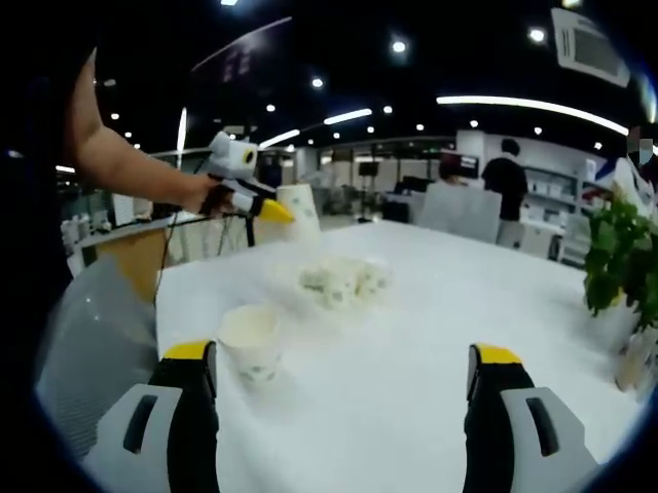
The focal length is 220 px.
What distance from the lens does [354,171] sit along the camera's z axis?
5.150 metres

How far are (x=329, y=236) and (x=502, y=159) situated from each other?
207.2cm

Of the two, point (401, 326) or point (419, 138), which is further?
point (419, 138)

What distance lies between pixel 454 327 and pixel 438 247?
1.767 feet

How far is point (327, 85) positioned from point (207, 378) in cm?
421.7

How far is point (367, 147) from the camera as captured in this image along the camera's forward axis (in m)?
4.971

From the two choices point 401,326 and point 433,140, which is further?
point 433,140

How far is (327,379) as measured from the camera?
24.1 centimetres

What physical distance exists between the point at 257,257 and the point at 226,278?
168 mm

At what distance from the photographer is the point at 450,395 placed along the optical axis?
19.9cm

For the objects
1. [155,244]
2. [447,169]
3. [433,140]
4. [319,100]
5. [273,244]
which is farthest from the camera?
[433,140]

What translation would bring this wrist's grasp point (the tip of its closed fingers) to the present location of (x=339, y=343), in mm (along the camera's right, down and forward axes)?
(-10, 87, 182)

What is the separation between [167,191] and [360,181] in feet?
17.154

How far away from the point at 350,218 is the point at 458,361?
16.392 feet

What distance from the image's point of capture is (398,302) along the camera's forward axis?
0.426m

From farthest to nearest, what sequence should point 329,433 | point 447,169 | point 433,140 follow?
point 433,140 → point 447,169 → point 329,433

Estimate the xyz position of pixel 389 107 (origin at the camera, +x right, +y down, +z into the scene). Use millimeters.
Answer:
(965, -2728, 3454)

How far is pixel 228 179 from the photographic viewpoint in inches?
12.07

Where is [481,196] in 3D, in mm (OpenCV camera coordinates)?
(733, -272, 923)

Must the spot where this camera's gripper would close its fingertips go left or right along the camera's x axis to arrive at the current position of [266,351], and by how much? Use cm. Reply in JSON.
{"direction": "left", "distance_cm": 8.4}

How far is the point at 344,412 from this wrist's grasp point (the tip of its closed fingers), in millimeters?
142

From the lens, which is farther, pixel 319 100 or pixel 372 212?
pixel 372 212

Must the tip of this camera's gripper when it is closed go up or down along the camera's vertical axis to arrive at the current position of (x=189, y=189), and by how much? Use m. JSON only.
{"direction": "up", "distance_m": 0.160}

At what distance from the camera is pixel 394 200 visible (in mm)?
4540

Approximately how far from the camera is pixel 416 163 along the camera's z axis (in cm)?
482.7

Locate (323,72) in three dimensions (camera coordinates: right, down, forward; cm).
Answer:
(-24.2, -280.4, 259.8)

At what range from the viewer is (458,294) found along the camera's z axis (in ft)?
1.471
